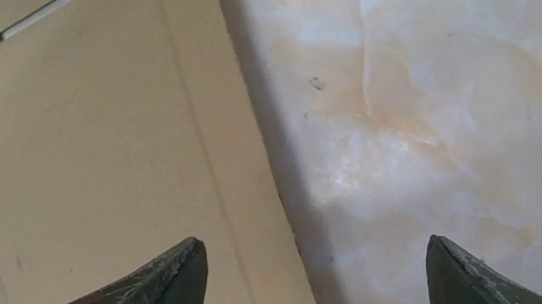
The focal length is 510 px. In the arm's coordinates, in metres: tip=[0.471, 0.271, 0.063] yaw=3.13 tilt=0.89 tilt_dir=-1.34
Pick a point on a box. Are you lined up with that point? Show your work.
Box: pixel (57, 153)
Where the gripper would land if it went straight down: (348, 234)
Offset right in the picture ≈ -0.137 m
Offset up in the picture ≈ 0.030 m
Picture right, in the arm's axes = (cos(yaw), sin(yaw)) = (cos(3.13), sin(3.13)) = (-1.000, 0.012)
Picture up, in the arm's axes = (-sin(yaw), cos(yaw)) = (-0.012, -1.000)
Move = offset right × picture right + offset up × picture up = -0.137 × (-1.000, 0.012) + 0.030 × (-0.012, -1.000) = (0.137, -0.032) m
Goal = tip + move = (0.471, 0.271) + (0.137, -0.032) = (0.608, 0.239) m
Distance to move = √(0.137² + (-0.032)²) = 0.141 m
Lined up (within 0.02 m)? 0.141 ≥ 0.02, so no
